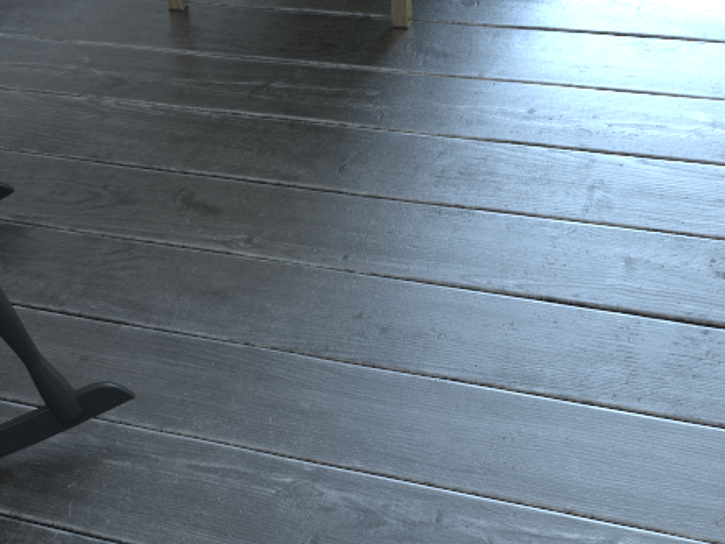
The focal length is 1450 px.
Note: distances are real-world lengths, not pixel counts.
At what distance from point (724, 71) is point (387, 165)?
56 cm

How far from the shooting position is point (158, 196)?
2.14 m

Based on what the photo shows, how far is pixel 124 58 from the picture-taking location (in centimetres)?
248

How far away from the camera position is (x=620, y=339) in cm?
184

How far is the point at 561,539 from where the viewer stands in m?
1.60

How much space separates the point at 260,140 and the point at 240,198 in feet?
0.50

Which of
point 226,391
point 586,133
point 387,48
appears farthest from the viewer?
point 387,48

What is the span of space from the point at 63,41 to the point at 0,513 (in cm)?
112

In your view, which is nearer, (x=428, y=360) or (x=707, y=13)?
(x=428, y=360)

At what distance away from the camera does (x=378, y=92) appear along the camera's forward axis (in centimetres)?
233

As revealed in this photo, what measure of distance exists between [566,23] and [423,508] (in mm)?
1099

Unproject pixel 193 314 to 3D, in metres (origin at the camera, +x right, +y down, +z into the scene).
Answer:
(-0.22, 0.06, 1.92)

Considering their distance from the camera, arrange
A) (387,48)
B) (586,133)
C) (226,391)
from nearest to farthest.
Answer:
1. (226,391)
2. (586,133)
3. (387,48)

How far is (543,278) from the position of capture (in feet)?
6.36

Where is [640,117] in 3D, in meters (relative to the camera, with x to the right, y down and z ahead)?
(0.41, -0.23, 2.23)

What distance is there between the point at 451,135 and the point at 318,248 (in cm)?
33

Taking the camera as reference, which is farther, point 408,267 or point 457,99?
point 457,99

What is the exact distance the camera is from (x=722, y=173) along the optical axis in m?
2.10

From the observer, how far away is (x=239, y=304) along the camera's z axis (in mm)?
1933

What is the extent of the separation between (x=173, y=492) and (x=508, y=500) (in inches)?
14.8

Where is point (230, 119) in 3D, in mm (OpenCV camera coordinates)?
(-209, -244, 2300)

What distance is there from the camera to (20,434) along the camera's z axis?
171cm

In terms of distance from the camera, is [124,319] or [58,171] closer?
[124,319]
